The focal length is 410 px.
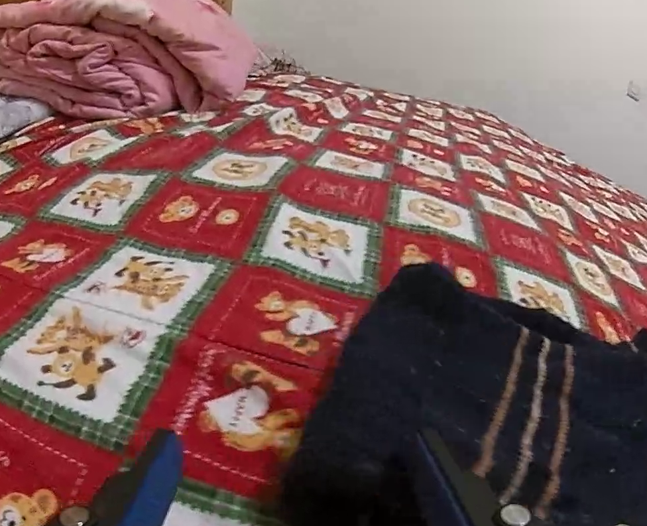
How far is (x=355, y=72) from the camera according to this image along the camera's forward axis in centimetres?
172.4

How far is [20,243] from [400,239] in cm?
30.1

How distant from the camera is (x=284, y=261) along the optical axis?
27.2 cm

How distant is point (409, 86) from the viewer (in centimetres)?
173.2

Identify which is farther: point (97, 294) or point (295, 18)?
point (295, 18)

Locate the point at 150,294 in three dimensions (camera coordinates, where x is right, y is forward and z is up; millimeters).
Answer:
(-98, 216, -16)

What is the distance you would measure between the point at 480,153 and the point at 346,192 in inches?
18.64

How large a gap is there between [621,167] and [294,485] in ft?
7.757

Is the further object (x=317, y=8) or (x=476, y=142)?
(x=317, y=8)

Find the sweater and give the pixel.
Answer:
(537,409)

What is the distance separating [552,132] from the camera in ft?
5.699

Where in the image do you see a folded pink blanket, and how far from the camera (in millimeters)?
(107, 51), 510 millimeters

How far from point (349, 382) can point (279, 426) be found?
1.48 inches

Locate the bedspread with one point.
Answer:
[107,310]

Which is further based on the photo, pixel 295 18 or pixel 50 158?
pixel 295 18

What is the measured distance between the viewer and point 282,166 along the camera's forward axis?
41.8cm

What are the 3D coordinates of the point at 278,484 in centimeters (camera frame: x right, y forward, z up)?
(-1.7, 13.8, -8.5)

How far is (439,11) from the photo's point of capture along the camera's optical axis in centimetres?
154.4

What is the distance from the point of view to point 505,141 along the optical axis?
0.989m

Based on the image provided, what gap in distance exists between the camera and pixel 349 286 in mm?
262
